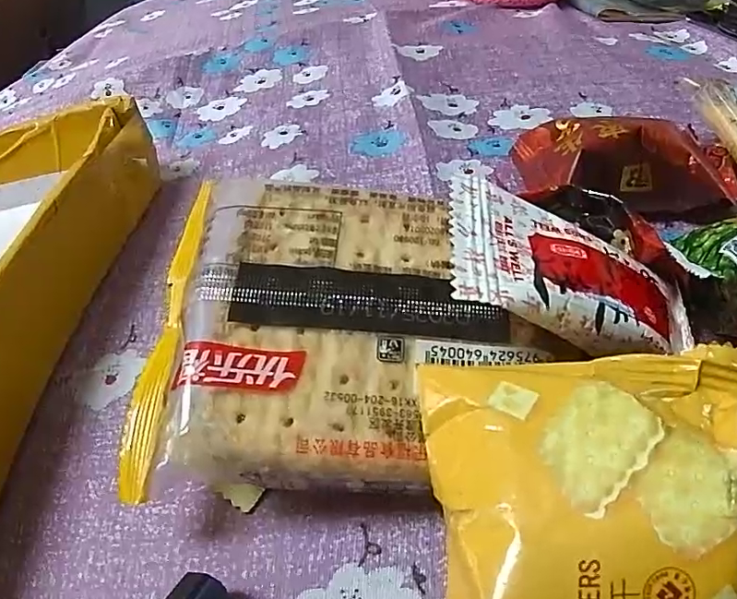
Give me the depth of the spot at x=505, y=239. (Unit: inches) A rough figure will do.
It's 5 inches away.
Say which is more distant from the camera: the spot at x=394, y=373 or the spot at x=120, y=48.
The spot at x=120, y=48 is farther.
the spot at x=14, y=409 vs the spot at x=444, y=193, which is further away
The spot at x=444, y=193, I'd say.
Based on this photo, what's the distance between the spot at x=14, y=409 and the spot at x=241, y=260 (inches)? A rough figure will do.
Best guess: 4 inches.
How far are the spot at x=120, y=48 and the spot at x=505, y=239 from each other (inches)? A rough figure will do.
The distance is about 19 inches.
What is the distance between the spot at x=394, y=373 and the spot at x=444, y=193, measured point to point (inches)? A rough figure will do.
Approximately 4 inches.
